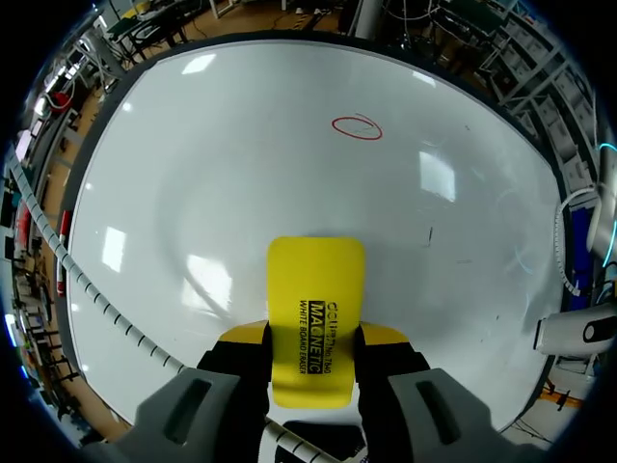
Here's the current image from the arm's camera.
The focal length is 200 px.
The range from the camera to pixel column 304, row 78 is 16.7cm.
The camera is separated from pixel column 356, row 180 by 15.1cm.
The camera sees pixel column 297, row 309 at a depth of 9.3cm.
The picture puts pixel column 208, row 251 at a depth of 13.9cm.
